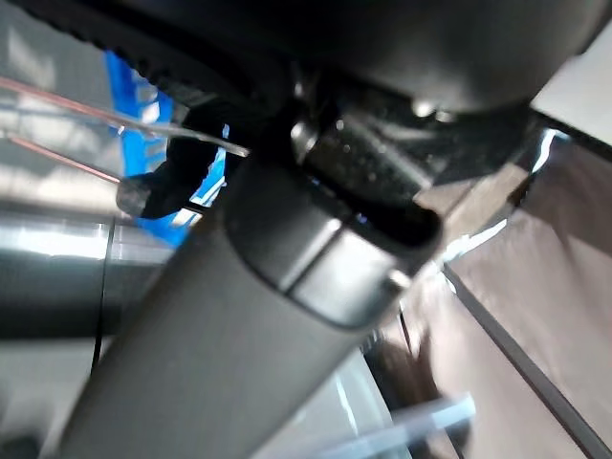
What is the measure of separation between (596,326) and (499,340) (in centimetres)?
22.4

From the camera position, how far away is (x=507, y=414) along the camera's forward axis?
2.706 ft

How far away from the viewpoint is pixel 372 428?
1.858 ft

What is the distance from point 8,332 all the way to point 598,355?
1340 millimetres

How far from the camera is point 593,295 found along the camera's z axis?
27.52 inches

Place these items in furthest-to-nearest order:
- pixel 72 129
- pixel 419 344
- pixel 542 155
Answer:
1. pixel 419 344
2. pixel 542 155
3. pixel 72 129

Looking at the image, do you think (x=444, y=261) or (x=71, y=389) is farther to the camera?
(x=444, y=261)

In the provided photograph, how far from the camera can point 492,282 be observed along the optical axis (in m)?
0.869

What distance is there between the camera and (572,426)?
68.8 cm

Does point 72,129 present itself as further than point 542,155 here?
No

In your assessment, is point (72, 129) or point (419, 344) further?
point (419, 344)

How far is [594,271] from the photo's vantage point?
0.706 metres

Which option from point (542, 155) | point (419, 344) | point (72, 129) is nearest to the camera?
point (72, 129)

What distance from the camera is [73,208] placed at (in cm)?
60.8

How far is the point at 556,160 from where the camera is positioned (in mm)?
740

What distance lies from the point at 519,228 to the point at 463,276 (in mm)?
217

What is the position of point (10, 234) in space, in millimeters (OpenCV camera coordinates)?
(-532, -13, 505)

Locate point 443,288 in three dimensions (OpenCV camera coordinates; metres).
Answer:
(0.473, 0.161, 1.006)

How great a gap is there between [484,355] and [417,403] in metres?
0.293

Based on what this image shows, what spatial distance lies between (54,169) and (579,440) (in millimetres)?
1320

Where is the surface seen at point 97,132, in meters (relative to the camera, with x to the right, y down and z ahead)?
(-0.396, -0.206, 0.536)

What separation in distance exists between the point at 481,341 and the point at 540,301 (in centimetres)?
21.4

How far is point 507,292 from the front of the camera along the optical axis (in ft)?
2.749
